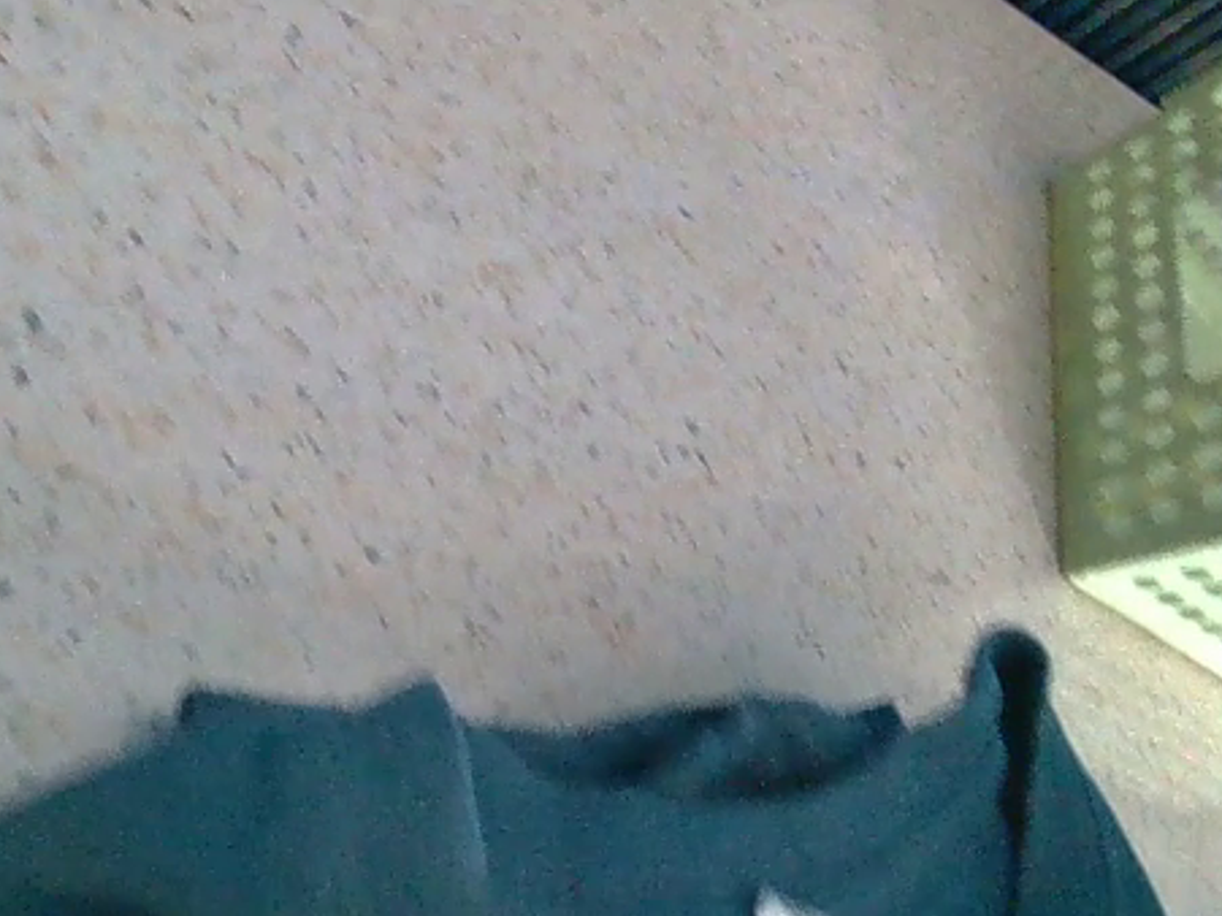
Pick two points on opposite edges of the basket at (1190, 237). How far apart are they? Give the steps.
Real span ~ 21.6 cm
Opposite edges: (1192, 82), (1192, 657)
Span in the image = 657 - 82 = 575 px
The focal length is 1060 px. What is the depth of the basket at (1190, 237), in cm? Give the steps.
Distance = focal length * real span / span in the image = 1060 * 21.6 / 575 = 39.8 cm
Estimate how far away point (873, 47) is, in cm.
39.2
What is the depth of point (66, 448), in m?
0.195
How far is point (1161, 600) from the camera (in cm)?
36.7
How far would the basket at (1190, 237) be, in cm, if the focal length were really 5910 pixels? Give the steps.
Distance = focal length * real span / span in the image = 5910 * 21.6 / 575 = 222.0 cm
